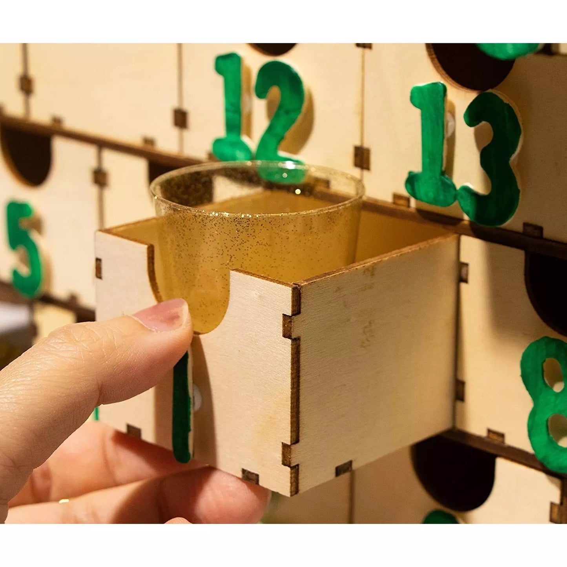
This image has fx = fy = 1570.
Physically, the gold glitter glass cup at [250, 228] is about 5.5 centimetres in length.
